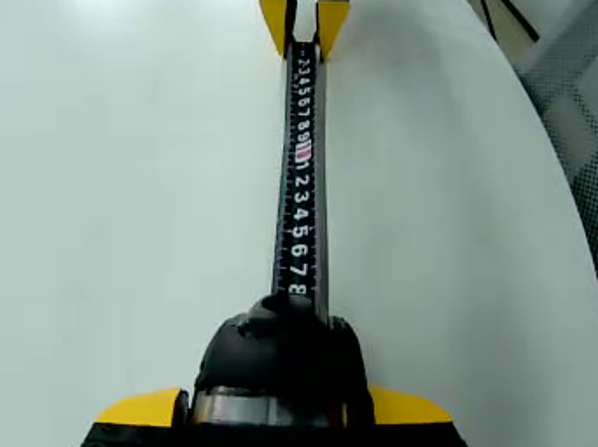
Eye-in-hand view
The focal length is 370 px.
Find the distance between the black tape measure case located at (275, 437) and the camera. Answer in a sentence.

From the viewpoint of this photo, the black tape measure case located at (275, 437) is 0.069 meters away.

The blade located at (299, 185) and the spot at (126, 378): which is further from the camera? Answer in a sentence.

Between the spot at (126, 378) and the blade located at (299, 185), the one that lies farther from the camera is the blade located at (299, 185).

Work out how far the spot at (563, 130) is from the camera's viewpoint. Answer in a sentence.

The z-distance from the camera to the spot at (563, 130) is 0.234 meters.

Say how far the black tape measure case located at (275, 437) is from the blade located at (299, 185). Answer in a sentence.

In the real scene, the black tape measure case located at (275, 437) and the blade located at (299, 185) are separated by 0.139 meters, point to point.

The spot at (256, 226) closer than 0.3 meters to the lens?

yes

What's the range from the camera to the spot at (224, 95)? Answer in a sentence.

The spot at (224, 95) is at a depth of 0.235 meters.

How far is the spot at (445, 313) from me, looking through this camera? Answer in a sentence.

The picture puts the spot at (445, 313) at a depth of 0.162 meters.

